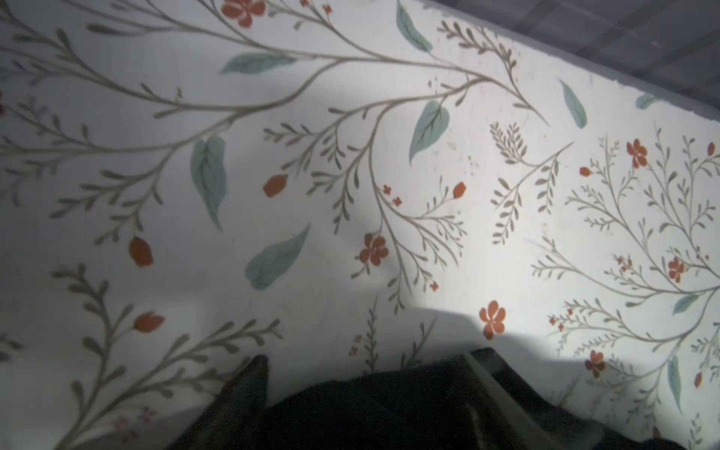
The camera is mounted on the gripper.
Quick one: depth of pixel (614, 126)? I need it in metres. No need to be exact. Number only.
0.16

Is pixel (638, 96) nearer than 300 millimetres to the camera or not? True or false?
True.

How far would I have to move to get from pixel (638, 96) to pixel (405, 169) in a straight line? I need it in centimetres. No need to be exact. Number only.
18

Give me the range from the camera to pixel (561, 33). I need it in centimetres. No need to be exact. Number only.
17

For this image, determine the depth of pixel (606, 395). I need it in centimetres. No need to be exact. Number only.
14

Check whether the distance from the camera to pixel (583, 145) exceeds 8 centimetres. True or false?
True.

